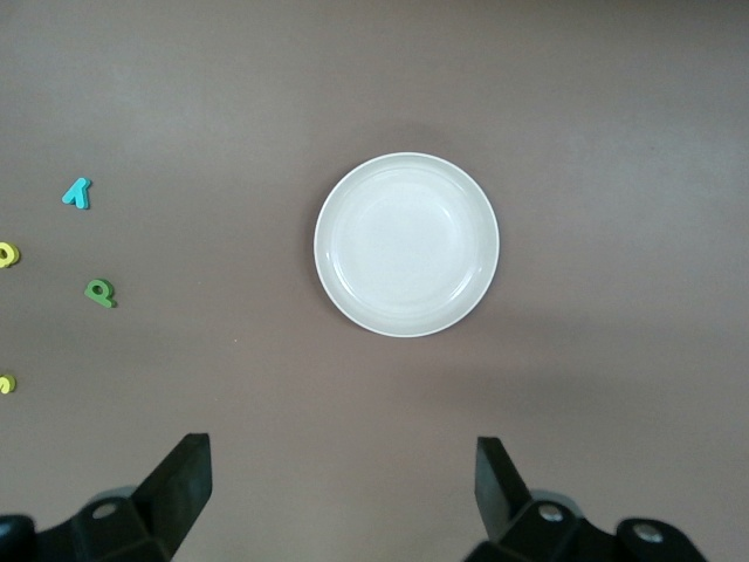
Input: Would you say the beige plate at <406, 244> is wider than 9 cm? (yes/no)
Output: yes
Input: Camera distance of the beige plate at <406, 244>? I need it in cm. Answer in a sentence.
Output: From the lens, the beige plate at <406, 244> is about 50.2 cm away.
